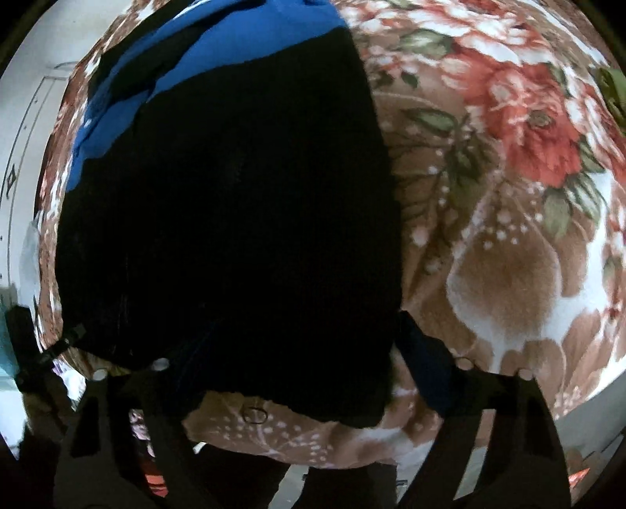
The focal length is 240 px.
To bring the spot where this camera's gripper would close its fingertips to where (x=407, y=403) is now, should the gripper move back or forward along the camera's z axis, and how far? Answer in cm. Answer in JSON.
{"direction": "back", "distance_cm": 2.2}

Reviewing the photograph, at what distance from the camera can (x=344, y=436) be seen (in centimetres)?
11.6

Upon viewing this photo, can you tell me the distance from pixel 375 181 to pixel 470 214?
0.181 ft

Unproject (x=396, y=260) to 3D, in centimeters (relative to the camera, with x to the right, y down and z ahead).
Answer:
(4.1, 0.3, 11.5)

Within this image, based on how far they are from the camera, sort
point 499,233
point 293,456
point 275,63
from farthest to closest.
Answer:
point 275,63 → point 293,456 → point 499,233

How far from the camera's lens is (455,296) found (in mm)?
107

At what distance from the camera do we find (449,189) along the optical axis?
11.1 cm

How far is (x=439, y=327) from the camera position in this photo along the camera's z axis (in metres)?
0.11

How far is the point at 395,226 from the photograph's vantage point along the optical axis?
0.384 feet

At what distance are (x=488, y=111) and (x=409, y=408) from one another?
0.19 metres

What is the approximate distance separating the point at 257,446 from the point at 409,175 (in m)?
0.20

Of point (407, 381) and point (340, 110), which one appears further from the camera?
point (340, 110)

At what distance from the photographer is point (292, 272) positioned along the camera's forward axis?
4.87 inches

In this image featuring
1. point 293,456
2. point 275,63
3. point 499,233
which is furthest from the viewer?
point 275,63

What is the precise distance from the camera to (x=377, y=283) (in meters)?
0.12

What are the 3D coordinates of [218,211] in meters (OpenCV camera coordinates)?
(-0.058, -0.026, 0.139)

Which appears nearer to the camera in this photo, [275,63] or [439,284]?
[439,284]

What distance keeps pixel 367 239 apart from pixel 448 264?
0.147ft

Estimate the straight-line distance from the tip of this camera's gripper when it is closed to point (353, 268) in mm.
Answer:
37

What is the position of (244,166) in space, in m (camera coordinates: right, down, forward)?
(-0.043, -0.055, 0.140)

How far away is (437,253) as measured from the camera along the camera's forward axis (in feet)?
0.37

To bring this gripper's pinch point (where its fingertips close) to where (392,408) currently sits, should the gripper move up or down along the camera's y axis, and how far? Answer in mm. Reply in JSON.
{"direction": "down", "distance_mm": 50}

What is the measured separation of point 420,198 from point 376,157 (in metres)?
0.03

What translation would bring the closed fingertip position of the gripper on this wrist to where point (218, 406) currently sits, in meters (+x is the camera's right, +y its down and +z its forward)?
(-0.066, 0.067, 0.002)

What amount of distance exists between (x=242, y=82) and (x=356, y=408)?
0.24m

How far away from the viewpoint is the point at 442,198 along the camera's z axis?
0.369 feet

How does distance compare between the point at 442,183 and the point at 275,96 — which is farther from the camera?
the point at 275,96
